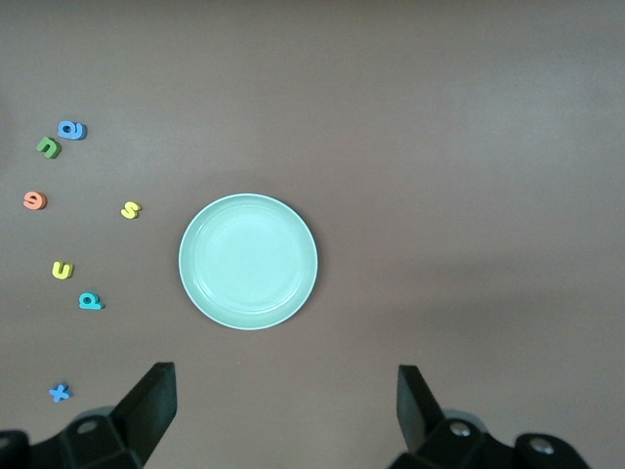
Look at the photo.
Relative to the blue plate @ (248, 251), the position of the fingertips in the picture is lower.
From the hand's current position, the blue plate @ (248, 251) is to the left.
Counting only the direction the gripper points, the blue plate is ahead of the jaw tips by 0.399 m.
